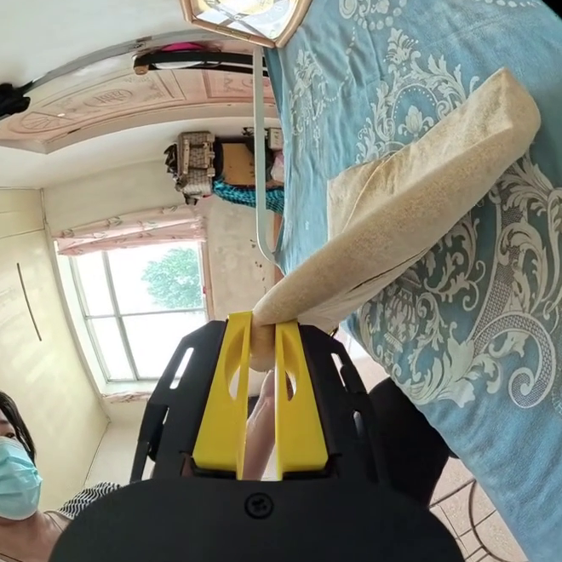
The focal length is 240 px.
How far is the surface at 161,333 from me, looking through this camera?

368 cm

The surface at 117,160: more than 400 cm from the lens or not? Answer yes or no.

no

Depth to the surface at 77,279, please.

316 cm

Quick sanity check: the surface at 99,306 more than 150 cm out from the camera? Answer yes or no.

yes

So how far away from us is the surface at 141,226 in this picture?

290 cm

